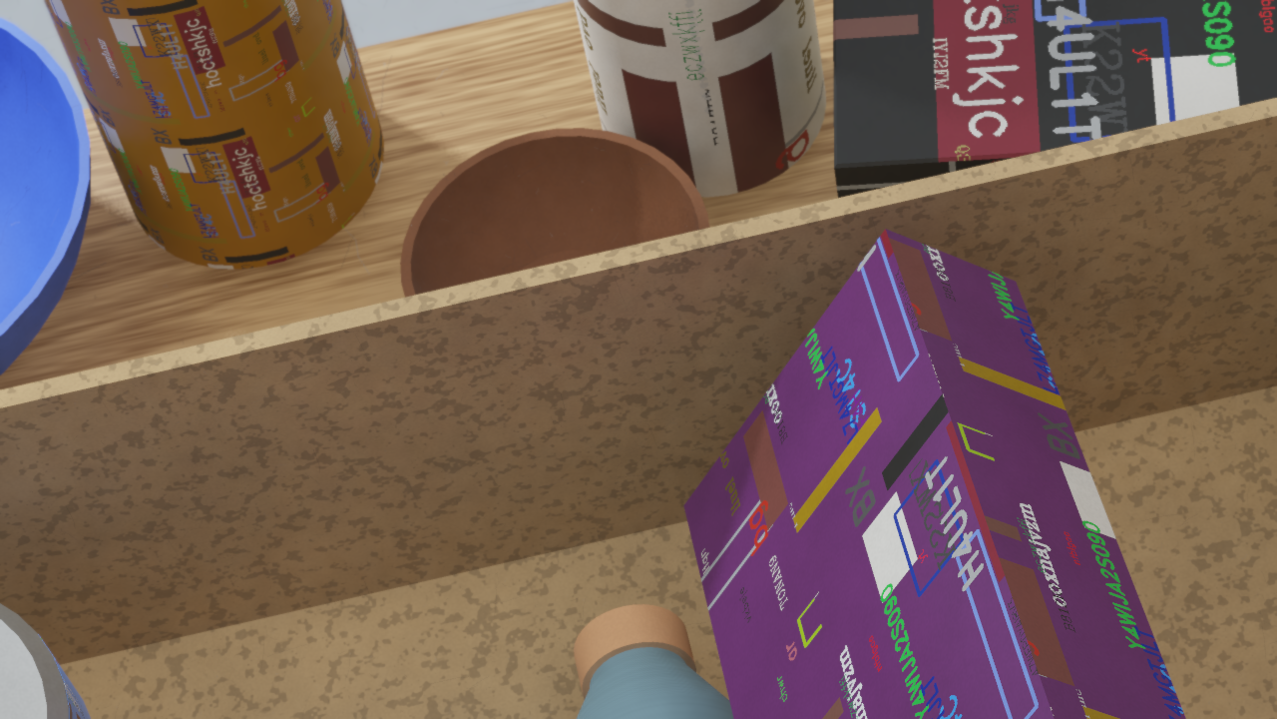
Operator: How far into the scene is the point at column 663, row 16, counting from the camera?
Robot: 86.2 cm
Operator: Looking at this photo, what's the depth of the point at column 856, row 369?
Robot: 73.4 cm
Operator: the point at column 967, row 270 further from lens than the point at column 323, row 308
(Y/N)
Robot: N
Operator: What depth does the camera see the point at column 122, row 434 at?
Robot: 78.8 cm
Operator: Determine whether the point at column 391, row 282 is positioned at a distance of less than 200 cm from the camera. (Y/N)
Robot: Y
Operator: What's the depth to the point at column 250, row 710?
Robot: 84.8 cm
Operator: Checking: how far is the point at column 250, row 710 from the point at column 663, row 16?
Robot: 21.8 cm
